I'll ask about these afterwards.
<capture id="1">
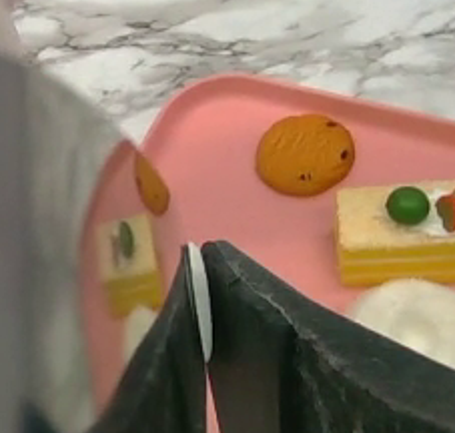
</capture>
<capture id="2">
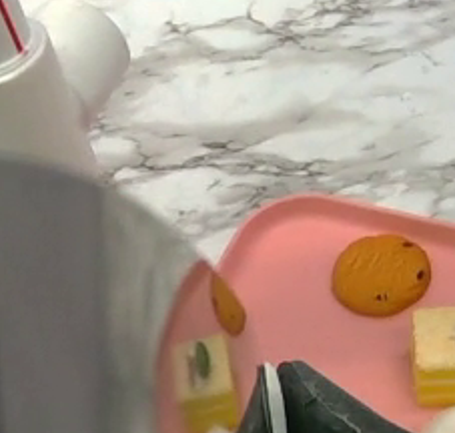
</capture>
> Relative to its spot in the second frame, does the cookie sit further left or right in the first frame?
left
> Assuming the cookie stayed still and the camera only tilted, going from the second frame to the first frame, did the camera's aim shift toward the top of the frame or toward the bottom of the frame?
toward the bottom of the frame
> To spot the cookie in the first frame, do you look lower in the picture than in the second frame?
no
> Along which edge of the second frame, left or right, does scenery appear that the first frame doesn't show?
left
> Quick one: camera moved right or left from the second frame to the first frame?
right
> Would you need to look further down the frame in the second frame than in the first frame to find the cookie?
yes
